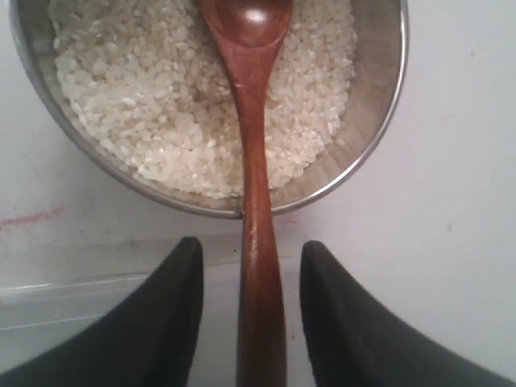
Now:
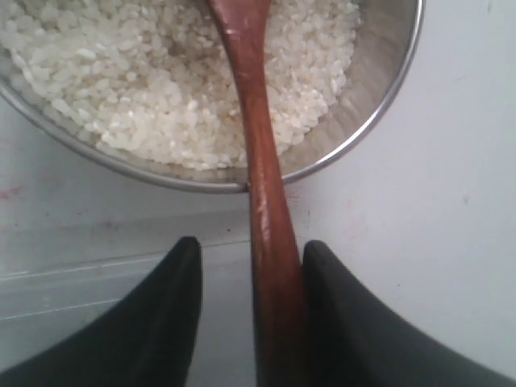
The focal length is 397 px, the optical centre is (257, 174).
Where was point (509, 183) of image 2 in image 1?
[489, 215]
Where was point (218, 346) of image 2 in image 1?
[223, 355]
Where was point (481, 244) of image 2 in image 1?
[463, 271]
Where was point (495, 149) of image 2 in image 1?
[476, 184]
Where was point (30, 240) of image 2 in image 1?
[66, 255]
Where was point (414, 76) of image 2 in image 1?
[403, 118]
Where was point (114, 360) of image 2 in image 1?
on the gripper
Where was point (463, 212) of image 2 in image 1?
[446, 241]
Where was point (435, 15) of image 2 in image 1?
[423, 65]
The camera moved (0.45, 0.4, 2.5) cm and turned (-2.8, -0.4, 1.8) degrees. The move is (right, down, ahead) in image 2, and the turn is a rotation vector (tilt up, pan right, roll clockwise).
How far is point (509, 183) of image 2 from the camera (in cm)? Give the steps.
In image 1: (489, 215)
Lens distortion: small
Corrected for the turn = (489, 215) rotated by (2.8, 0.4, -1.8) degrees = (493, 188)
Parallax in x = 493 - 509 = -16 px
Pixels from centre = 493 - 257 = 236 px
Depth = (focal length * move right - pixels from centre * move ahead) / parallax = (397 * 0.45 - 236 * 2.5) / (-16) = (178.65 - 590) / (-16) = -411.35 / (-16) = 25.7 cm
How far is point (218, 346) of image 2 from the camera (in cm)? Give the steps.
In image 1: (223, 355)
Lens distortion: small
Corrected for the turn = (223, 355) rotated by (2.8, 0.4, -1.8) degrees = (232, 333)
Parallax in x = 232 - 218 = 14 px
Pixels from centre = 232 - 257 = -25 px
Depth = (focal length * move right - pixels from centre * move ahead) / parallax = (397 * 0.45 - (-25) * 2.5) / 14 = (178.65 - (-62.5)) / 14 = 241.15 / 14 = 17.2 cm
